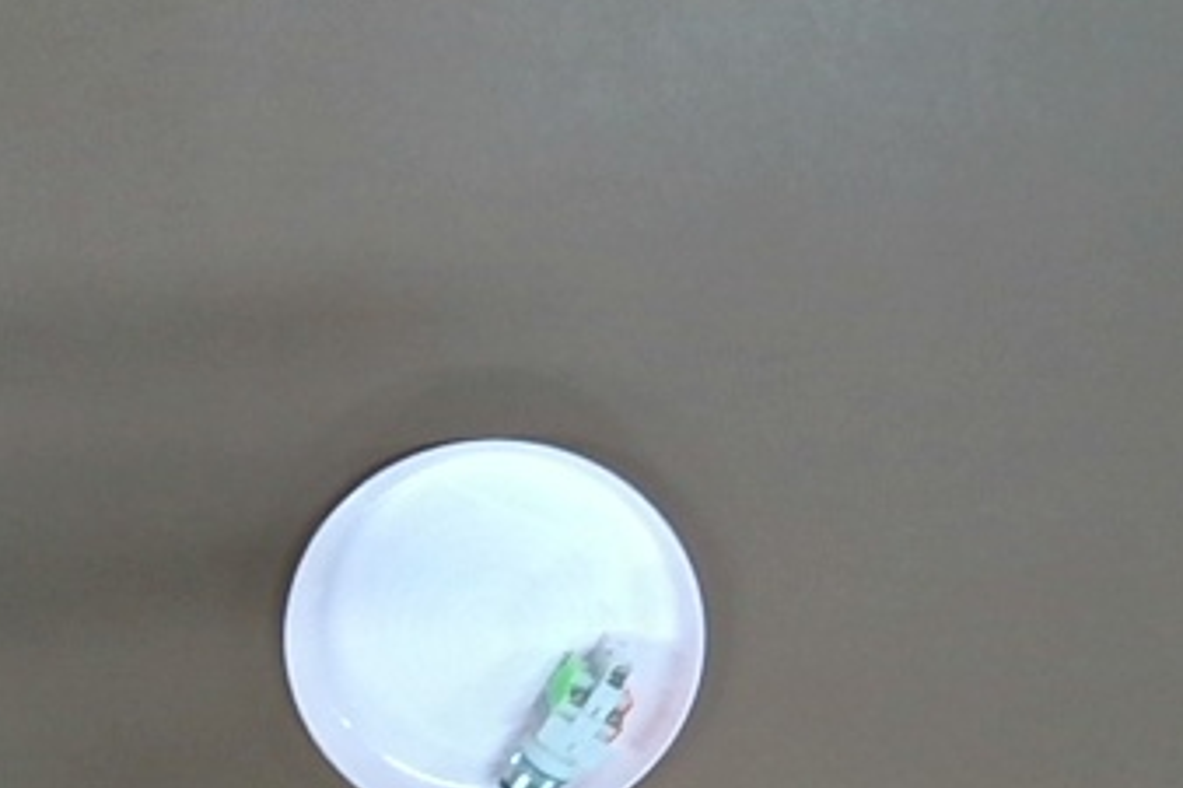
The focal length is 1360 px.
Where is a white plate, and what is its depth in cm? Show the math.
Position in the image: (488, 558)
Edges: (285, 637), (705, 637)
Apparent size = 705 - 285 = 420 px
Physical size ≈ 18.6 cm
Distance from the camera = focal length · physical size / apparent size = 1360 · 18.6 / 420 = 60.2 cm
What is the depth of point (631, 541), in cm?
59.3
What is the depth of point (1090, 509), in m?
0.59
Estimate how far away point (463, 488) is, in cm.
59.0
